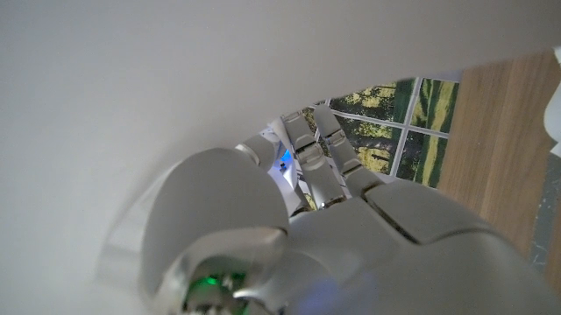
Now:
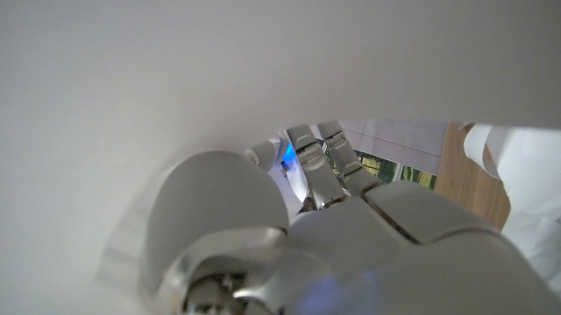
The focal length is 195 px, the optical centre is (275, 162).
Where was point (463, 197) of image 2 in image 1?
[493, 92]
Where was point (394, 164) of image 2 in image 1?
[412, 79]
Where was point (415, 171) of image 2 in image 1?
[436, 83]
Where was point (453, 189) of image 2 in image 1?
[481, 88]
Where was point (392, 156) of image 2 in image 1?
[409, 70]
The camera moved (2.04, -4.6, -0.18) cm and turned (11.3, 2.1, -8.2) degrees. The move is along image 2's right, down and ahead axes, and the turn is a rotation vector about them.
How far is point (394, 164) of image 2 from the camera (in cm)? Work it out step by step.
In image 1: (412, 79)
Lens distortion: small, but non-square pixels can throw off triangulation
Estimated depth ≈ 51.7 cm
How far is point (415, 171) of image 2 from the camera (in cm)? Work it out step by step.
In image 1: (436, 83)
Lens distortion: small, but non-square pixels can throw off triangulation
Estimated depth ≈ 49.8 cm
